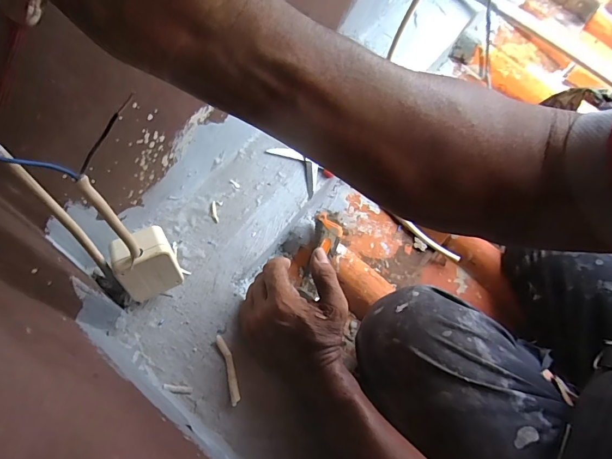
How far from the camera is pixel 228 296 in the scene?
1.470 feet

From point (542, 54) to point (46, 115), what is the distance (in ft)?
3.144

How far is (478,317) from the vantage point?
41.7cm

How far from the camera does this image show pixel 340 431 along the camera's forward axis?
0.359 meters

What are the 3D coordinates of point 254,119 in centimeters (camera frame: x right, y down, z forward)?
(-3.1, -6.6, 22.3)

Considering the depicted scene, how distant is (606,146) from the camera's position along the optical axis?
24.0 cm

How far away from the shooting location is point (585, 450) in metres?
0.319

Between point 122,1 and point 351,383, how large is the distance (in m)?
0.357

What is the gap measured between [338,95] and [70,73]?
7.56 inches

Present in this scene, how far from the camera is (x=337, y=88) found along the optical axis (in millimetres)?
210

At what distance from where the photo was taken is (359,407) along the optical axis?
0.356m

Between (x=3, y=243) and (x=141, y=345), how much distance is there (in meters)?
0.215

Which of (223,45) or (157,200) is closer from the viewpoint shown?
(223,45)

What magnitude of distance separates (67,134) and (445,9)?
2.390 ft

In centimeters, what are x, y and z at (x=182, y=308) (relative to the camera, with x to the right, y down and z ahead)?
(-14.4, 9.2, 42.5)

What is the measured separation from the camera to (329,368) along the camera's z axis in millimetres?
383

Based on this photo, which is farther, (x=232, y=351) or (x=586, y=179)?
(x=232, y=351)

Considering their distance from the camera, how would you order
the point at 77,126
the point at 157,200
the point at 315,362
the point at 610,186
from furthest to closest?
the point at 157,200 → the point at 315,362 → the point at 77,126 → the point at 610,186

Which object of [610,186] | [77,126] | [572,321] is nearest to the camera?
[610,186]

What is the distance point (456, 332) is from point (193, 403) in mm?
280

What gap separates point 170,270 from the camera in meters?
0.378

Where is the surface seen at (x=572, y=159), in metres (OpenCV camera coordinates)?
(0.166, -0.043, 0.250)
